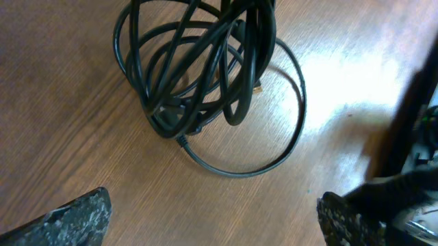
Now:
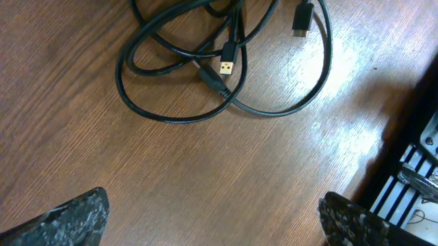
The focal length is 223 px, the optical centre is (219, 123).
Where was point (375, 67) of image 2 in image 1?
[350, 114]
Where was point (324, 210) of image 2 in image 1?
on the gripper
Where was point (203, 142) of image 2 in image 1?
[193, 207]
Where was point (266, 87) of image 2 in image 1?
[249, 146]
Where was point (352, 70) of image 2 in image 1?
[328, 119]
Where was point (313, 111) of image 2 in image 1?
[296, 163]
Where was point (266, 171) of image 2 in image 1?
[257, 227]
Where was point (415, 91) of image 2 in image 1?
[390, 131]
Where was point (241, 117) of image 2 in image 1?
[228, 178]
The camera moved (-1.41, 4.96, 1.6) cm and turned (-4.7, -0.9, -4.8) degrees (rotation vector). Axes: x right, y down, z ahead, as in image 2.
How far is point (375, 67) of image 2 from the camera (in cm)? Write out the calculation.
In image 1: (350, 114)
Lens distortion: small
With the camera's turn undone = (350, 114) rotated by (4.7, 0.9, 4.8) degrees = (356, 107)
Disparity in y = 107 − 67 = 40 px
Pixels from centre = 107 − 123 = -16 px
Depth = (focal length × move down − pixels from centre × move ahead) ÷ disparity = (223 × 4.96 − (-16) × 1.6) ÷ 40 = (1106.08 − (-25.6)) ÷ 40 = 1131.68 ÷ 40 = 28.3 cm
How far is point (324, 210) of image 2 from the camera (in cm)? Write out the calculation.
In image 1: it moves with the camera, so can't triangulate
Depth ≈ 9.4 cm
